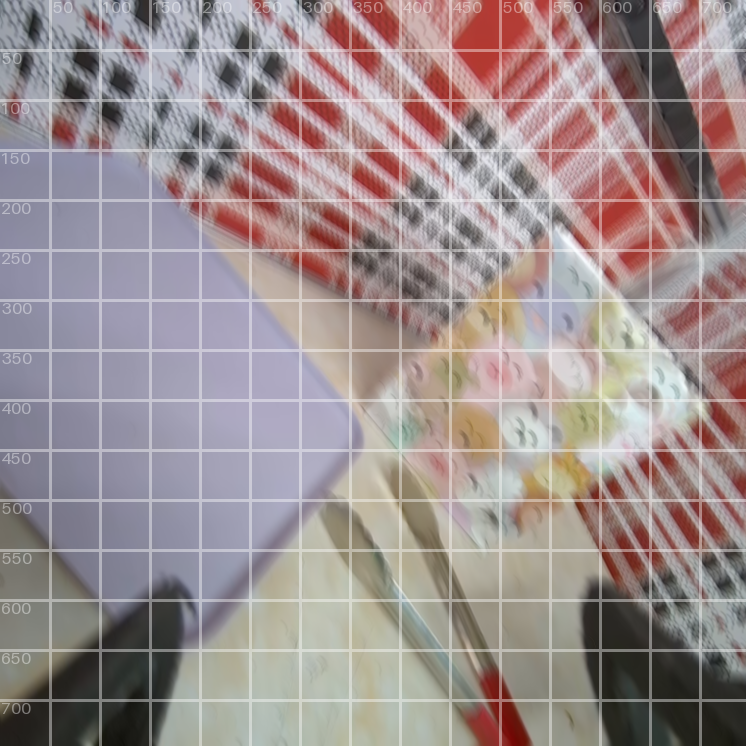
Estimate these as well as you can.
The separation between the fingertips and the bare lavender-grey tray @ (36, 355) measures 30 centimetres.
